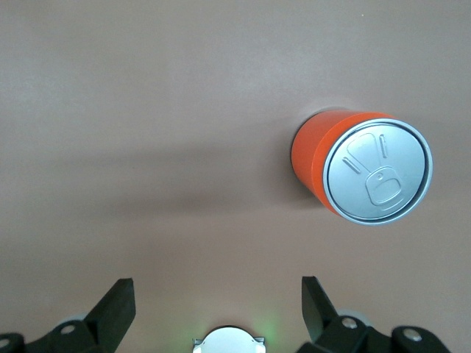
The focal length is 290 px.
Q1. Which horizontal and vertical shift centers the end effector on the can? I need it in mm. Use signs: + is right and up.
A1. [201, 51]

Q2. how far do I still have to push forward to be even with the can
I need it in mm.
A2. 259

